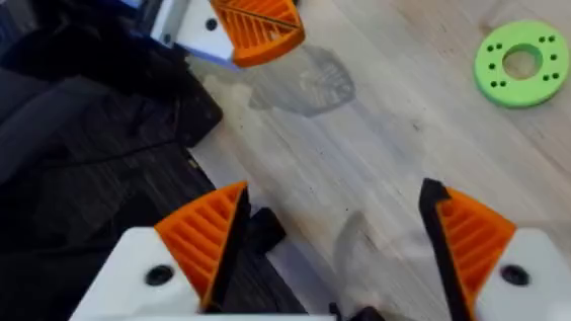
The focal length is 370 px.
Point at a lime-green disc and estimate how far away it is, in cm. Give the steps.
Pixel: (527, 35)
Opposite edges: (521, 21), (521, 106)
Size in pixels = 106 - 21 = 85 px
Physical size ≈ 8.8 cm
Distance from the camera = focal length * physical size / size in pixels = 370 * 8.8 / 85 = 38.3 cm
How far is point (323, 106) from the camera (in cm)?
45.1
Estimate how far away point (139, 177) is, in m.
1.480
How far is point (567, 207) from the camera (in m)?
0.376
